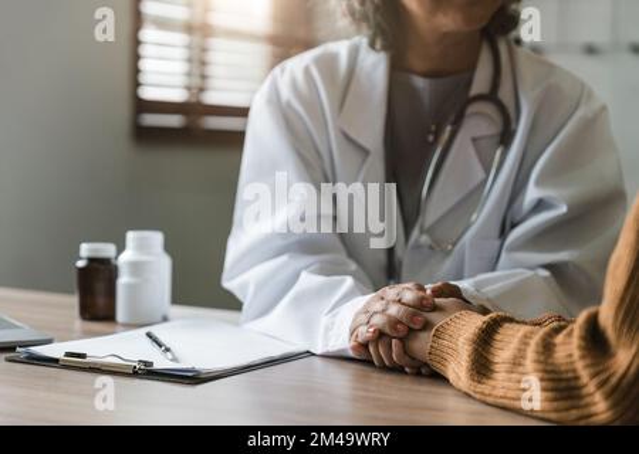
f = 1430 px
Which is closer: the amber pill bottle at (97, 281), the ribbed knit cuff at (452, 341)? Answer: ribbed knit cuff
Which is closer: the metal clipboard clip at (104, 363), the spot at (58, 271)? Answer: metal clipboard clip at (104, 363)
Which is closer: the clipboard at (149, 372), the spot at (574, 104)? Answer: clipboard at (149, 372)
Which is closer: the spot at (626, 292), the spot at (39, 271)? Answer: spot at (626, 292)
Distance from the amber pill bottle at (97, 281) to the metal clipboard clip at (104, 363)? Measure in m. Answer: 0.41
Please estimate how far the spot at (39, 271) lies from the ribbed knit cuff at (452, 341). Measure in m. Answer: 1.22
Let me check the distance from the clipboard at (149, 372) to the spot at (626, 292). Measure in m. Answer: 0.55
Distance from the spot at (58, 271) to the spot at (574, 104)? Measure in m. Answer: 1.05
